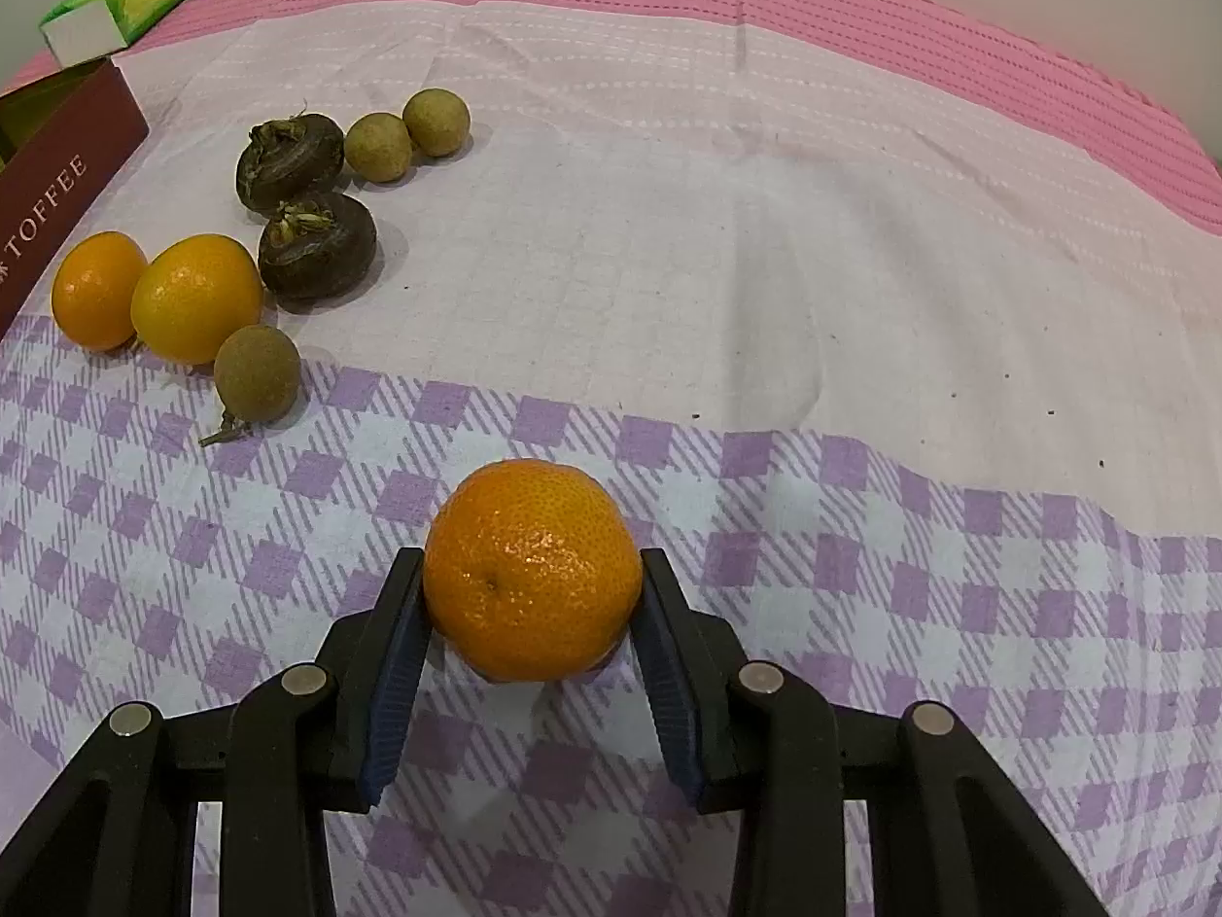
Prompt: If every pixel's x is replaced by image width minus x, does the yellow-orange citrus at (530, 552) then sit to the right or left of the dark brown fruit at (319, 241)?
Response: Left.

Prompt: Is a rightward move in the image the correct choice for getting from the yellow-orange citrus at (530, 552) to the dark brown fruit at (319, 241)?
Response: No.

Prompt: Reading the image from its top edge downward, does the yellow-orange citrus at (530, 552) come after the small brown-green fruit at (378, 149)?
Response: Yes.

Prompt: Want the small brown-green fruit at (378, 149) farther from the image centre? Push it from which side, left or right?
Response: Right.

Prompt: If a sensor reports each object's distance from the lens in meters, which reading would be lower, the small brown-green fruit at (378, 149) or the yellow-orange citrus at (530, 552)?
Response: The yellow-orange citrus.

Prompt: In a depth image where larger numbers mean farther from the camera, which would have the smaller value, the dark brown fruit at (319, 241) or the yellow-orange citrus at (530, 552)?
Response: The yellow-orange citrus.

